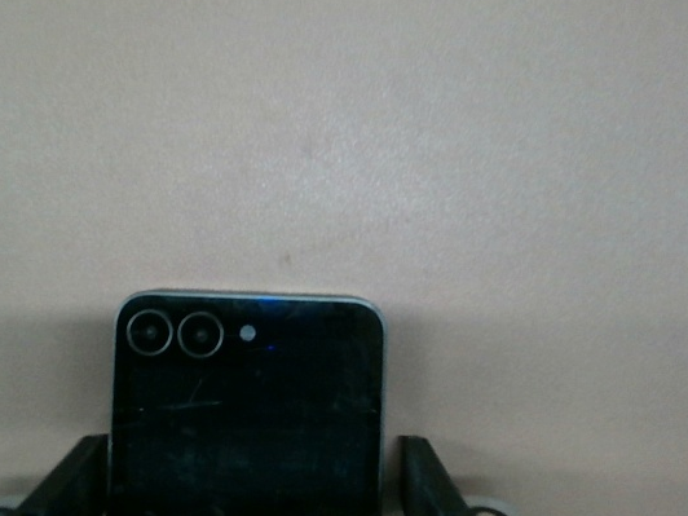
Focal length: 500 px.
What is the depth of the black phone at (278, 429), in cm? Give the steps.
Actual span ≈ 7.0 cm
Edges: (111, 425), (380, 432)
Span in the image = sqrt((380 - 111)^2 + (432 - 425)^2) = 269 px
Depth = focal length * actual span / span in the image = 500 * 7.0 / 269 = 13.0 cm
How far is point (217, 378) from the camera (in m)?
0.131
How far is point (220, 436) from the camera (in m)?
0.130
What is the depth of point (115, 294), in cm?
14.6
